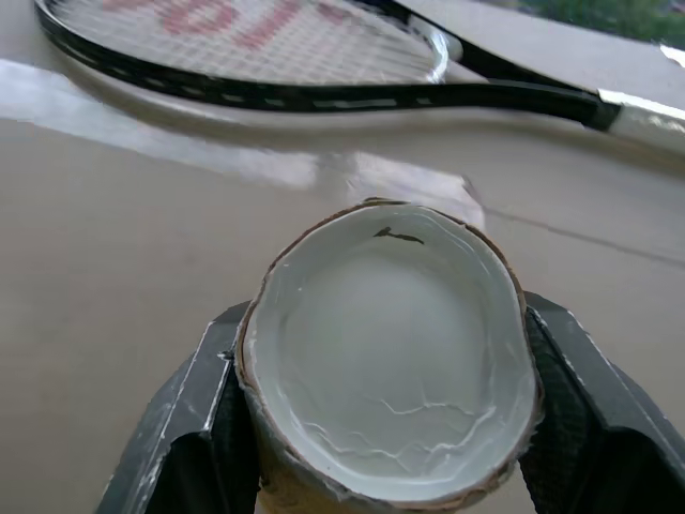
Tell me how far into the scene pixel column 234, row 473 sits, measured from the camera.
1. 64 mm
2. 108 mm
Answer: 1
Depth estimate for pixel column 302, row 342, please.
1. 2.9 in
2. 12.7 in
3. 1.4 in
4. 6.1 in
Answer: 1
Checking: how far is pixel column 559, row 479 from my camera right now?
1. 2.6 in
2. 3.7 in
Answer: 1
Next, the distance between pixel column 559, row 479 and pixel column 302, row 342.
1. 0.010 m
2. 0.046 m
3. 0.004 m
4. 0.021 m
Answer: 2
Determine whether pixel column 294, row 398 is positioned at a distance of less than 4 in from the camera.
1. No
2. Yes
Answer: 2
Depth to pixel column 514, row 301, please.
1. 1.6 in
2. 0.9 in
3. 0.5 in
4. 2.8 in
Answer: 4
